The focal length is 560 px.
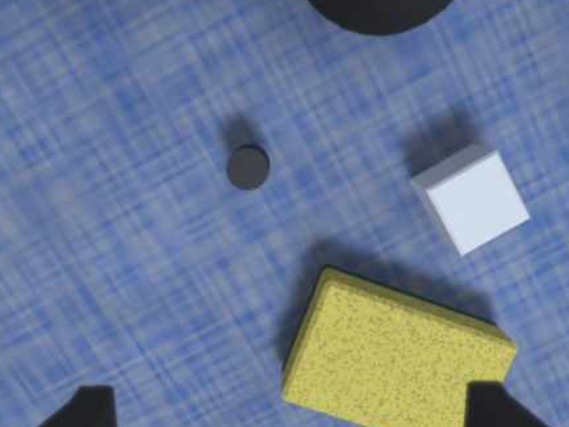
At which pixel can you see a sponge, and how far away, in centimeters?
(390, 359), 23.4 centimeters

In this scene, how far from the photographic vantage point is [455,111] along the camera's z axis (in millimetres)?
241

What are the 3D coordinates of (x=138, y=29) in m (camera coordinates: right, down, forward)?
(-0.060, -0.076, 0.235)

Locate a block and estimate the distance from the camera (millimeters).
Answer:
(471,197), 217 millimeters

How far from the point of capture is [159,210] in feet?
0.820

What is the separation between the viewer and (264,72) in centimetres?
23.8

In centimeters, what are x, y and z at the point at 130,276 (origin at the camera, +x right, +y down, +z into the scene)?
(-7.0, 2.9, 25.6)

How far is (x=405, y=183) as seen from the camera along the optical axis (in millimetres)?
247

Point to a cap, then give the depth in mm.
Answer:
(247,167), 224 mm

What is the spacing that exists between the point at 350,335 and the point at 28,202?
0.498 feet

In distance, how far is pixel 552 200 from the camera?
9.80 inches

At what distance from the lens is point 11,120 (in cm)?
24.2

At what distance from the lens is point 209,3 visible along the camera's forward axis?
0.233m

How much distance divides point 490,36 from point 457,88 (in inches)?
1.00

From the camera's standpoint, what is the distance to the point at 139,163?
0.807 ft
